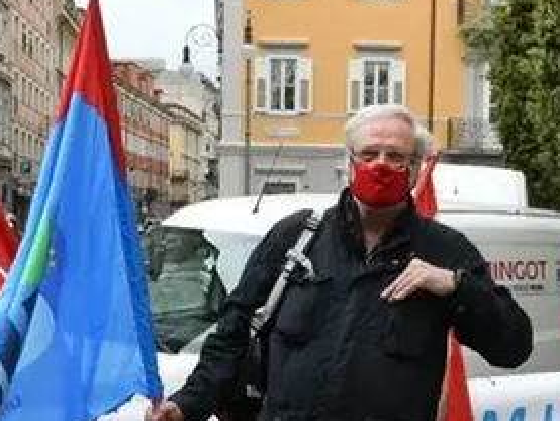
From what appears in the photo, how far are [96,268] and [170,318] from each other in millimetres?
3567

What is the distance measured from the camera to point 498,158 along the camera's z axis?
40.6 metres

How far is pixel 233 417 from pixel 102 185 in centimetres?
76

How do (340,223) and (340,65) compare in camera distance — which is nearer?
(340,223)

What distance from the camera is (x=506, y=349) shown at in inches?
127

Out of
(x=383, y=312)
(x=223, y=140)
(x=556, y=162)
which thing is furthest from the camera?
(x=223, y=140)

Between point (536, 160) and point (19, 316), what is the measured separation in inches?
640

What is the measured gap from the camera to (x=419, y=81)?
4187 centimetres

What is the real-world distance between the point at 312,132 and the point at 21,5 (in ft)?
133

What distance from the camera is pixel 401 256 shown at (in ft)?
10.7

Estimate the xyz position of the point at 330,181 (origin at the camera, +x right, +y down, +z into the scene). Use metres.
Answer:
(1.72, -0.97, 41.50)

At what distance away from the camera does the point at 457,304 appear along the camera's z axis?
3.16 m

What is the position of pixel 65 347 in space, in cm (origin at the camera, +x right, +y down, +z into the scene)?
(-59, 38, 336)

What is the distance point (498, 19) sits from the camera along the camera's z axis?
21163 millimetres

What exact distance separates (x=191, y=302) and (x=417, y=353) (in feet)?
13.2

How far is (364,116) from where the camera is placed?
3.30 m

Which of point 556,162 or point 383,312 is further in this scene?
point 556,162

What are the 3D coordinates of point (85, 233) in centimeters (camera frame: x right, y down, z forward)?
(-54, 7, 345)

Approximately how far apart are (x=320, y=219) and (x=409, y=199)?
0.86 feet

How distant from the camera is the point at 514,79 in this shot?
2054cm

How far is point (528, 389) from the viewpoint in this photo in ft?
16.2

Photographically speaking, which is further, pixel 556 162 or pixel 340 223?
pixel 556 162

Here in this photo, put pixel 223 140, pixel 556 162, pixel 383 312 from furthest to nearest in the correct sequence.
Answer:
1. pixel 223 140
2. pixel 556 162
3. pixel 383 312
